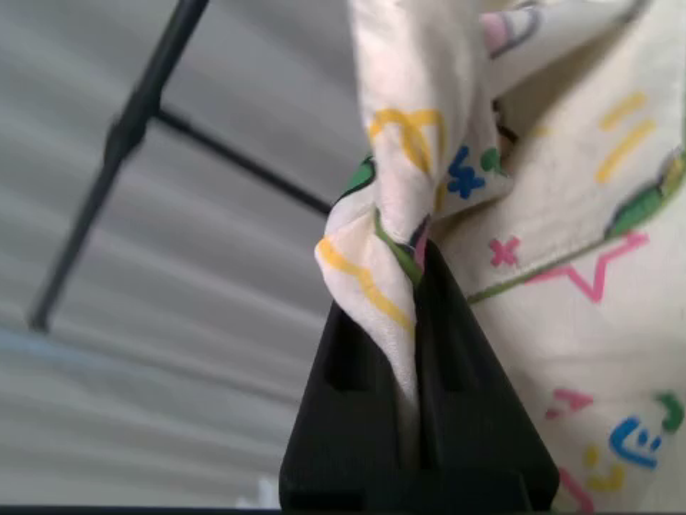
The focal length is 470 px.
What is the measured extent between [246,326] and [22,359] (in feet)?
2.22

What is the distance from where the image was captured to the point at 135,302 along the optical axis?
53.06 inches

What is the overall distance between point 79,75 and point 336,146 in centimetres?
61.6

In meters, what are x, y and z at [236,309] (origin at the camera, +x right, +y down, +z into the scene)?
(-0.329, 0.164, 1.447)

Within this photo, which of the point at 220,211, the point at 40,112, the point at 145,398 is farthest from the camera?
the point at 145,398

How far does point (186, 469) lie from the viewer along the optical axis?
1.88 m

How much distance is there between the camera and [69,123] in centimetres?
106.8

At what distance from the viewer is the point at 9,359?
1.40 metres

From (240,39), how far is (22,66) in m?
0.47

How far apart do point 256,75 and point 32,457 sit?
157.9cm

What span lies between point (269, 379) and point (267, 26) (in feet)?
3.72

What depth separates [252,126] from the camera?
3.809 feet

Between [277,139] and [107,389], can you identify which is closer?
[277,139]

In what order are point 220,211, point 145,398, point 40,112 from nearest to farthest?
point 40,112 < point 220,211 < point 145,398

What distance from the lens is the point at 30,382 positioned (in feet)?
4.74

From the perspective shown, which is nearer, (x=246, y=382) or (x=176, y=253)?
(x=176, y=253)

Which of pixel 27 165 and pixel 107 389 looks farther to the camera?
pixel 107 389

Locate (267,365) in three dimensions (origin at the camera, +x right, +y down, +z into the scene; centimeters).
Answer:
(-25.6, 37.5, 160.3)

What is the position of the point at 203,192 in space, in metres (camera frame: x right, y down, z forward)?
(-0.363, -0.169, 1.221)

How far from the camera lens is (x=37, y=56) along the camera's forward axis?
986 mm

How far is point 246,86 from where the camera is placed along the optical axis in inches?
43.51

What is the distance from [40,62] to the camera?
0.99 metres

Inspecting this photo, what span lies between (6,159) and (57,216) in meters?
0.17
